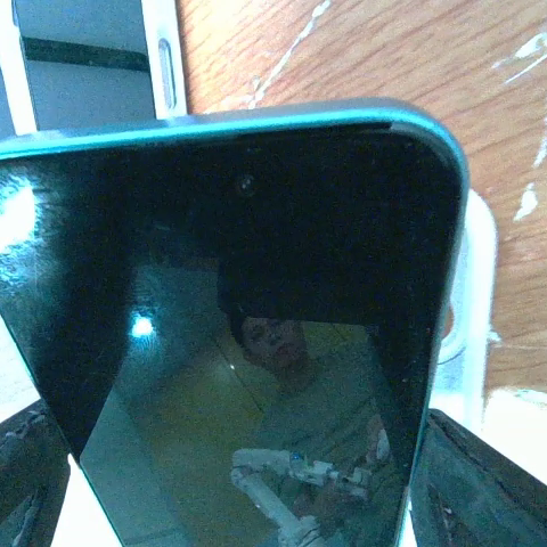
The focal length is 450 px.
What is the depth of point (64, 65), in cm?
15.3
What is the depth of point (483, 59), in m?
0.090
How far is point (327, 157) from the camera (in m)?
0.058
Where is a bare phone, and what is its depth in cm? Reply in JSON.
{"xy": [218, 287], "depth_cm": 7.0}
